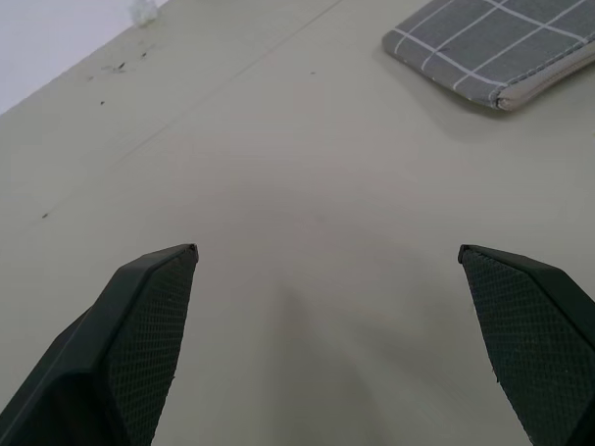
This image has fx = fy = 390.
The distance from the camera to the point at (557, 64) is 17.1 cm.
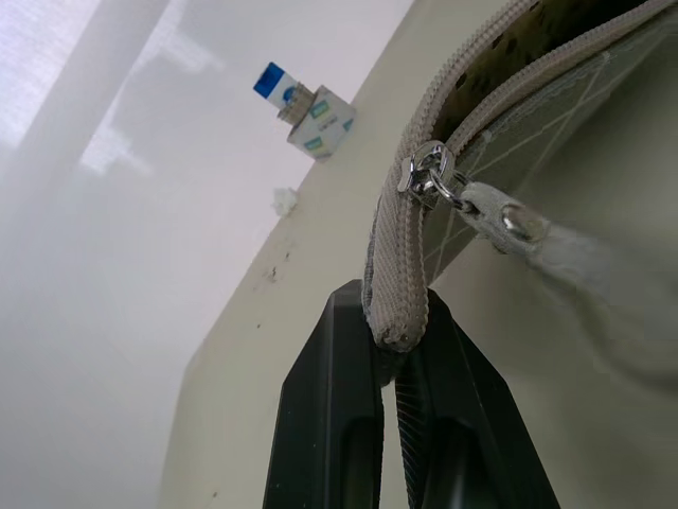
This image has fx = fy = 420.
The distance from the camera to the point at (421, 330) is 6.6 cm.
